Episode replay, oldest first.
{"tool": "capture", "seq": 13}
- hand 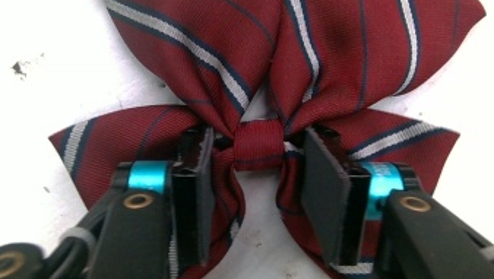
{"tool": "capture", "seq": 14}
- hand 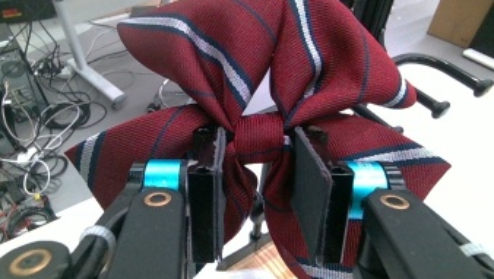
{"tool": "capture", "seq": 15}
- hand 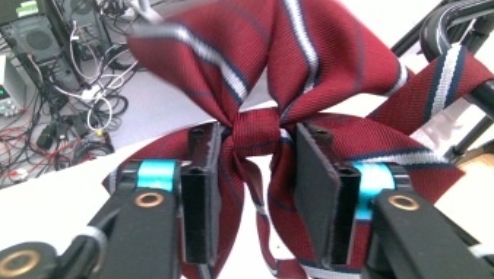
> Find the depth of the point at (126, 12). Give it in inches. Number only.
65.4
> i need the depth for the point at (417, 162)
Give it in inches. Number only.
3.7
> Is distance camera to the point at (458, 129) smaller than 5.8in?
No
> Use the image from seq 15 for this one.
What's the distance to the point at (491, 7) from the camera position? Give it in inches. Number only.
4.9
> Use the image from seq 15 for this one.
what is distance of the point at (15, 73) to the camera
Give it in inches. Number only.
49.5
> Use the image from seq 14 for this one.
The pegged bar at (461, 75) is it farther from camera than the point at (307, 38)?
Yes
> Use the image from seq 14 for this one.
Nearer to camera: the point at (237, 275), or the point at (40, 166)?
point at (237, 275)
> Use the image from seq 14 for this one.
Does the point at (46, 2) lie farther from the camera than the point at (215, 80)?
Yes
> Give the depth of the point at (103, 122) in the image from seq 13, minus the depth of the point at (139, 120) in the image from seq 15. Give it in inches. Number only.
-44.5
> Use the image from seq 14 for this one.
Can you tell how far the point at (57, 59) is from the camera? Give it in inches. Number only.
66.9
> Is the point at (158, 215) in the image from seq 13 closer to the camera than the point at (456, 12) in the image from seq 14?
Yes
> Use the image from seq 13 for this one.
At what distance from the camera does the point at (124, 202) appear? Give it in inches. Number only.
2.5
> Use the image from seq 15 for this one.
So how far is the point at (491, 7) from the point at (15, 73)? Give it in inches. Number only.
62.0
